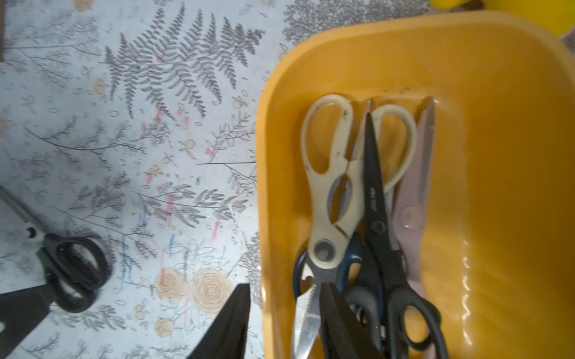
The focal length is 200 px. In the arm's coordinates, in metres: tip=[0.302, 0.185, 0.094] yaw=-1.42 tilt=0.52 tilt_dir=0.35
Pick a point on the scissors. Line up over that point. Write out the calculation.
Scissors: pixel (72, 275)
Spot straight below the gripper: (294, 255)
Gap right in the image ~ -0.208 m
Gap up in the image ~ -0.031 m
Image right, in the arm's axes = (cos(yaw), sin(yaw)) = (cos(-1.42), sin(-1.42)) = (0.150, -0.989)
Image up, in the arm's axes = (-sin(yaw), cos(yaw)) = (0.989, 0.150)
Move = gap right * image right + gap up * image up = -0.208 * (0.150, -0.989) + (-0.031) * (0.989, 0.150) = (-0.062, 0.201) m
Goal = tip + move = (0.302, 0.185) + (-0.062, 0.201) = (0.240, 0.386) m
Length of the move = sqrt((-0.062)**2 + 0.201**2) = 0.210 m
Lined up before the move (within 0.02 m)? 0.210 >= 0.02, so no
